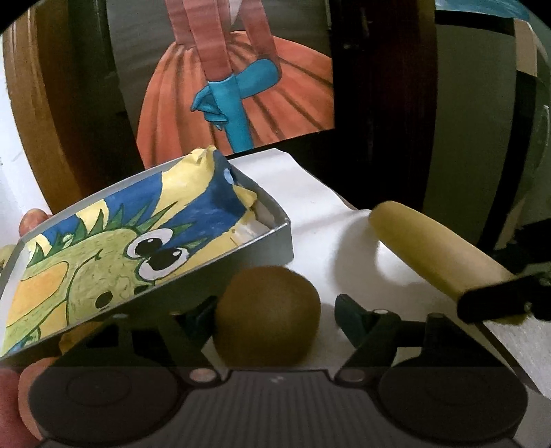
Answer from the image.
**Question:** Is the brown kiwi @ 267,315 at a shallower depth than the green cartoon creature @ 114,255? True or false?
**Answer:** true

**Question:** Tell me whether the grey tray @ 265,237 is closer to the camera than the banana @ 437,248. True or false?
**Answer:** false

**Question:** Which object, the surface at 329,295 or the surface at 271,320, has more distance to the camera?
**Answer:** The surface at 329,295 is further away.

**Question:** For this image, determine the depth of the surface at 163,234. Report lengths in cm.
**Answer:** 24.9 centimeters from the camera.

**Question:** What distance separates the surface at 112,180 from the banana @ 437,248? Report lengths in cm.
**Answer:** I get 68.5 centimeters.

